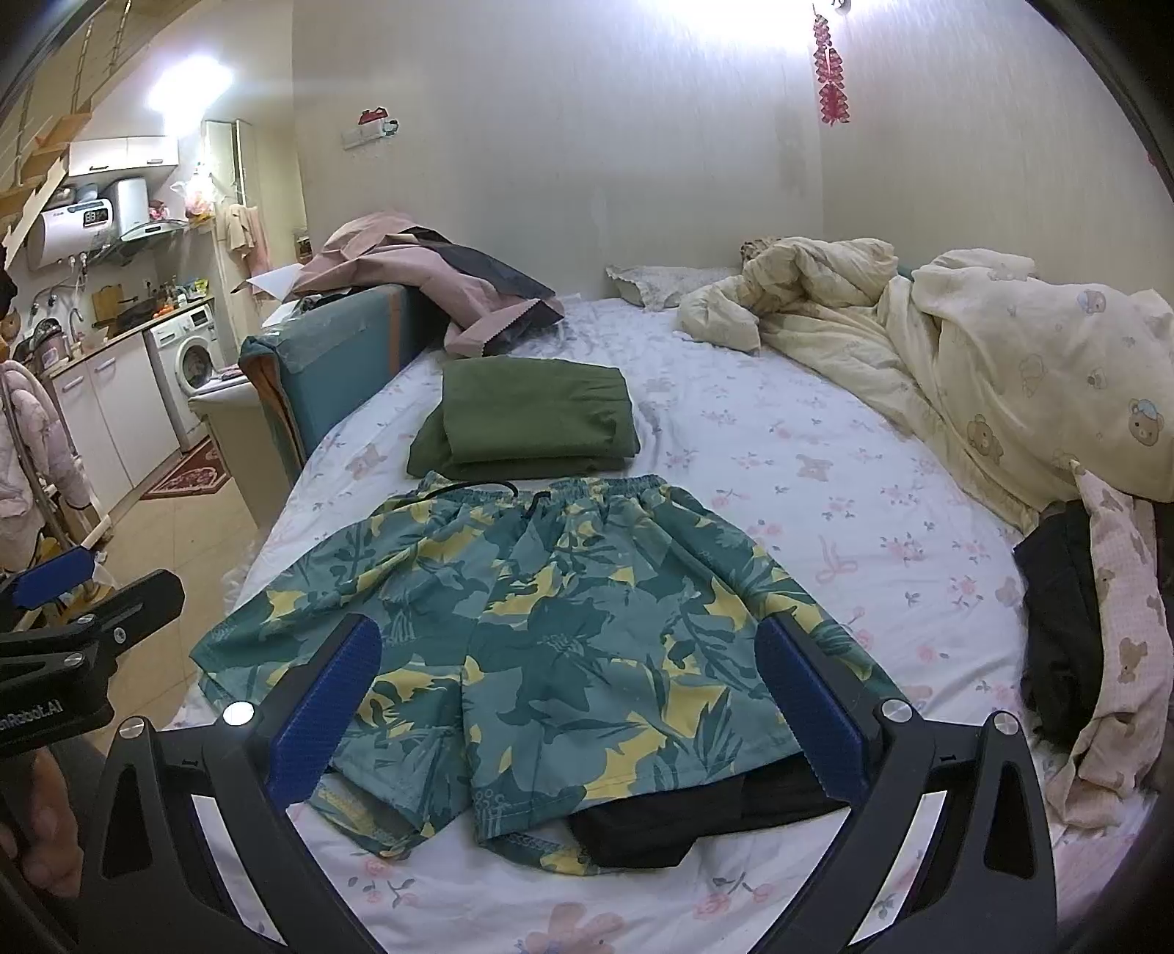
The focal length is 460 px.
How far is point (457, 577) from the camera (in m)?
0.394
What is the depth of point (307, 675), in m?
0.078
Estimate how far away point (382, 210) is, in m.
1.337
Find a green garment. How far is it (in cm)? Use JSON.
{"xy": [507, 419], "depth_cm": 56.6}
